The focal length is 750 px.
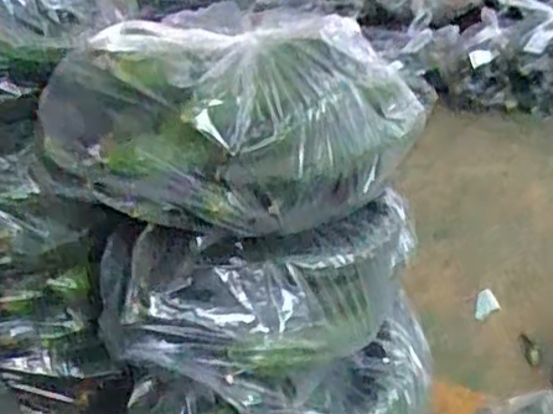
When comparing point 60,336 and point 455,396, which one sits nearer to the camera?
point 60,336

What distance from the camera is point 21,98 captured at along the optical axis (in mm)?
644

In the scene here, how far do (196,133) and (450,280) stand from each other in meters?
0.785

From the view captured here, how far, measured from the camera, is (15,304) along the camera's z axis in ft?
2.277

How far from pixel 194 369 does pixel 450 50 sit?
175.5 cm

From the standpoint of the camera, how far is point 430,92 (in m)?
2.034

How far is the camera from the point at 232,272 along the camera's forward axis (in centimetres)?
60.3

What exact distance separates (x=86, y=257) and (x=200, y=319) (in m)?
0.157

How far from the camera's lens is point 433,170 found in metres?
1.516

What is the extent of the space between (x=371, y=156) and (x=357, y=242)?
0.263 feet

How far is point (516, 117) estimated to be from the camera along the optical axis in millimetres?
1775

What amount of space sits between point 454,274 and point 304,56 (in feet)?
2.263

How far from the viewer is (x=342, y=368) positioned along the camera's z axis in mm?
681

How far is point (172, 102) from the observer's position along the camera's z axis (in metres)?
0.552

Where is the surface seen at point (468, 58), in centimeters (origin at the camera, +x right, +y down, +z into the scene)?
(48.9, -37.8, 195.9)

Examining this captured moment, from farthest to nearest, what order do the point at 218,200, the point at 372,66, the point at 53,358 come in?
the point at 53,358 > the point at 372,66 > the point at 218,200

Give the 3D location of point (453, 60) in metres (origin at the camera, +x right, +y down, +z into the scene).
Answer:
(0.477, -0.397, 2.070)

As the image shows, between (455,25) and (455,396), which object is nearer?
(455,396)

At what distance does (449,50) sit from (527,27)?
0.276 metres

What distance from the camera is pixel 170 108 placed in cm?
54.7

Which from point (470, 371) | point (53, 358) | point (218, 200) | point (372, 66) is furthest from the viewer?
point (470, 371)

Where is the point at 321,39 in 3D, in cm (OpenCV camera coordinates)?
(3.8, -14.4, 65.2)

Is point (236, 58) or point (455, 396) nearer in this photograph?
point (236, 58)
